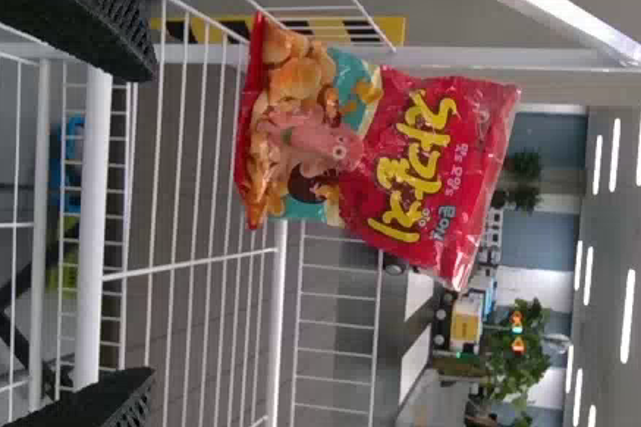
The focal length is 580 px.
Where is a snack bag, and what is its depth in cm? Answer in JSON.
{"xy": [377, 151], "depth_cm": 43.7}
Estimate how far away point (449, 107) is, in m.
0.453
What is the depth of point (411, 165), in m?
0.444
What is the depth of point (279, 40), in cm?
43.8
